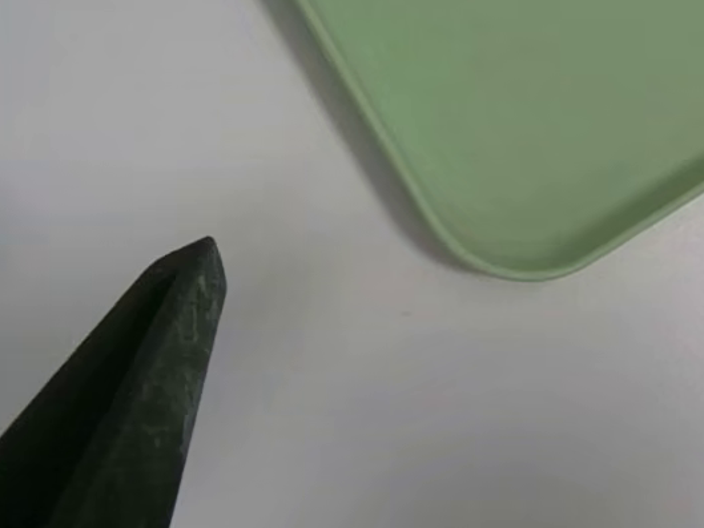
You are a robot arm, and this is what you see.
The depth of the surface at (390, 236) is 244 millimetres.
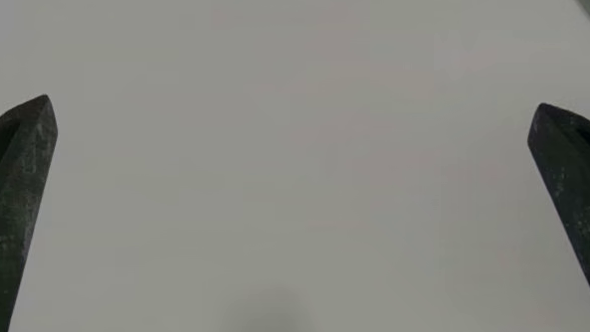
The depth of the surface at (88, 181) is 270 millimetres.
